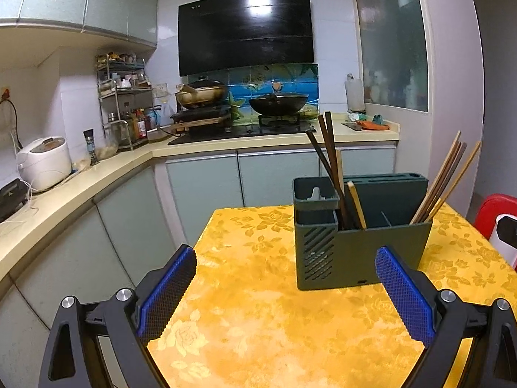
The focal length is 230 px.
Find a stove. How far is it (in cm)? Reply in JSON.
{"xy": [287, 122], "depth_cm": 125.5}
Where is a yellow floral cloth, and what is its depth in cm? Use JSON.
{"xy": [248, 346], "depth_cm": 24.3}
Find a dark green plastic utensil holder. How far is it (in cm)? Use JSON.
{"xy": [333, 257], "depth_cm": 30.9}
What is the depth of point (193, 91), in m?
1.00
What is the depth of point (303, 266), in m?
0.32
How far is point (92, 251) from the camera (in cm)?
53.0
